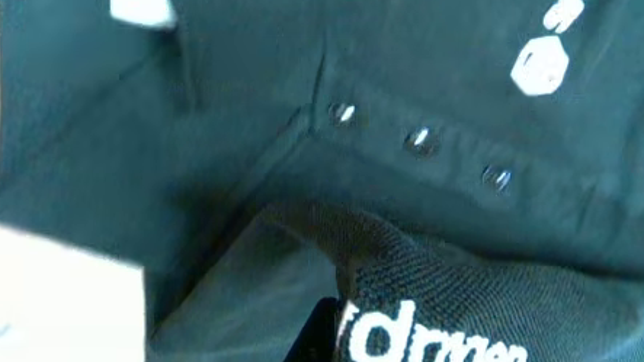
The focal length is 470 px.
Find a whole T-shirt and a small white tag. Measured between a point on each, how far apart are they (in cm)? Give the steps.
Whole T-shirt: pixel (499, 69), depth ≈ 21.5 cm
Small white tag: pixel (541, 66), depth ≈ 21.8 cm
Offset across the image ≈ 2.1 cm
Depth offset = 21.8 - 21.5 = 0.3 cm
Total distance = √(offset across the image² + depth offset²) = √(2.1² + 0.3²) = 2.1 cm
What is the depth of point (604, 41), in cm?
22.4
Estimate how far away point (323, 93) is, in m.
0.199
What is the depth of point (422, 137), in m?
0.210
